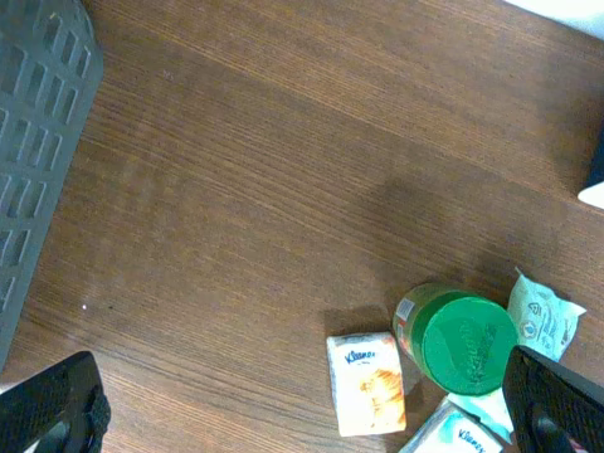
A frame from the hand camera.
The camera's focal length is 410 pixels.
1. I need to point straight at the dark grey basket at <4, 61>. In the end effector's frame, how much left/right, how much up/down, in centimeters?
left: 16.8 centimeters, then up: 5.6 centimeters
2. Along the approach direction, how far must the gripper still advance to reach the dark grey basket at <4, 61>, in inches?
6.8 inches
